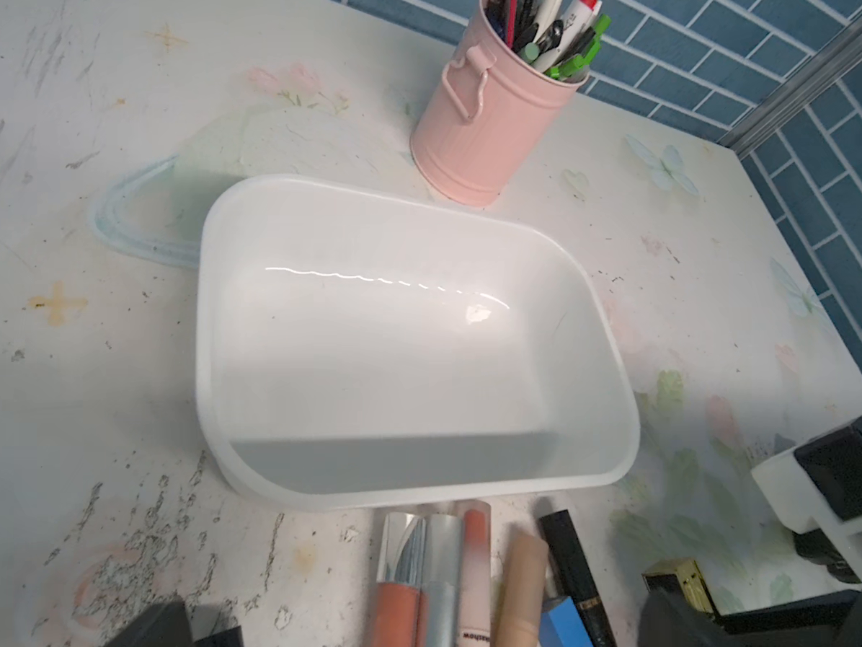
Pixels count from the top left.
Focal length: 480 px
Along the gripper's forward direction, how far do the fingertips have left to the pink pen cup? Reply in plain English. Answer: 12.2 inches along the approach axis.
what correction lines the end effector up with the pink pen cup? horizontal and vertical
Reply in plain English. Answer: 2.3 inches right and 2.6 inches up, roughly.
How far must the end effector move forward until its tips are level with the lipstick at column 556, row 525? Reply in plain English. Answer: 5.9 inches more.
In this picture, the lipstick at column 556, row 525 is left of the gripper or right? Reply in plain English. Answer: Right, I think.
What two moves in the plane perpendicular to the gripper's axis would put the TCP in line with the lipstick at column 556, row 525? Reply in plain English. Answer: Go 3.4 inches right and 5.6 inches down.
